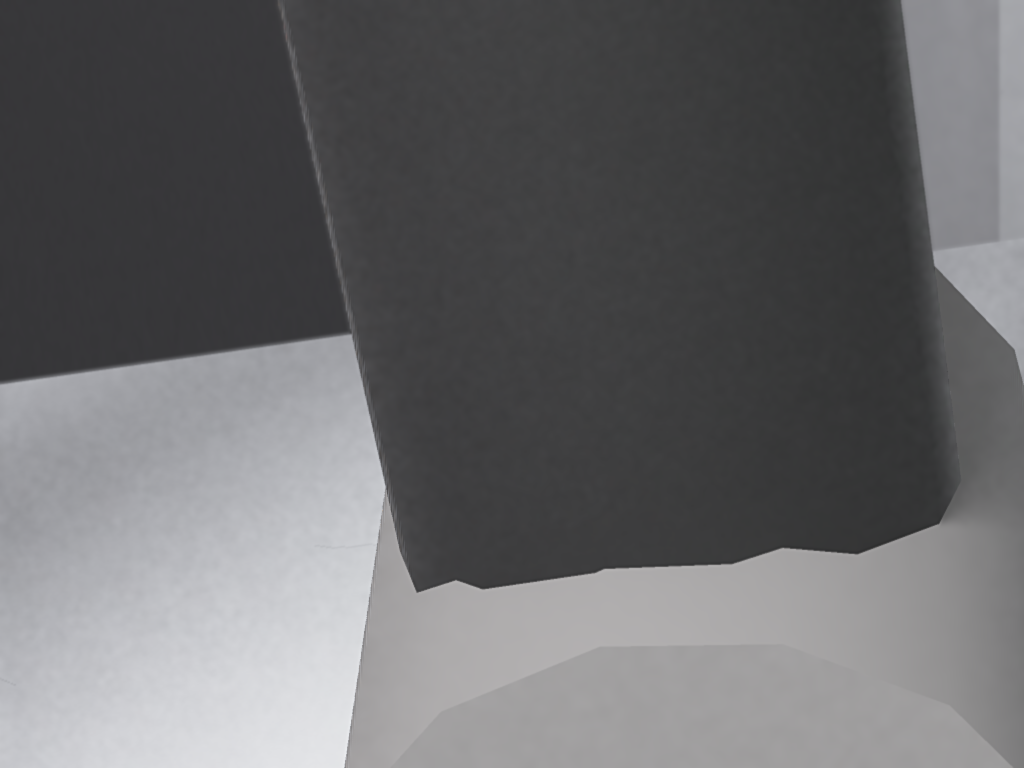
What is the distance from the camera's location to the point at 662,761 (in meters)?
0.49

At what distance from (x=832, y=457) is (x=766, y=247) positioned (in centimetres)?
3.4

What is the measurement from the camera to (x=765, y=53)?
0.46m

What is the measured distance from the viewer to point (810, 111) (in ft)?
1.53

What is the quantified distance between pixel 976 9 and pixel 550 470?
1352 millimetres

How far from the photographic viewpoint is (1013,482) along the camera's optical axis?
545 millimetres

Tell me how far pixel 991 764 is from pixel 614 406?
66 millimetres

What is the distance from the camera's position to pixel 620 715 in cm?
48.3

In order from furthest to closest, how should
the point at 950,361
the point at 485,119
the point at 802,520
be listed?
1. the point at 950,361
2. the point at 802,520
3. the point at 485,119

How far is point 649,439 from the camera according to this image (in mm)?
480

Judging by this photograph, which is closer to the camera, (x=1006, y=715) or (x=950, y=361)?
(x=1006, y=715)

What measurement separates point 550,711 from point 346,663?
0.26m

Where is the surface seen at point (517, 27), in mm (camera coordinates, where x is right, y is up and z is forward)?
(1, 42, 449)

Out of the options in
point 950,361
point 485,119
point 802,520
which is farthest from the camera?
point 950,361

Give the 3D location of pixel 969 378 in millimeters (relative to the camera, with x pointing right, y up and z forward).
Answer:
(67, 1, 556)

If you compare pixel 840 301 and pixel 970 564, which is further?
pixel 970 564

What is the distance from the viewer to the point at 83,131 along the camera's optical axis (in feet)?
7.36

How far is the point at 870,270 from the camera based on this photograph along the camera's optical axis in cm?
48.5

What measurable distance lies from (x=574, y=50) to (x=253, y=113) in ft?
5.93

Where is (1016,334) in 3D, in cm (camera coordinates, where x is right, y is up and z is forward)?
(10.9, 1.1, 82.5)

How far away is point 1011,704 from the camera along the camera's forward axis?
49.6 centimetres

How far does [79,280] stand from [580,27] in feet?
5.48

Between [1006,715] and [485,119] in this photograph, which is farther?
[1006,715]
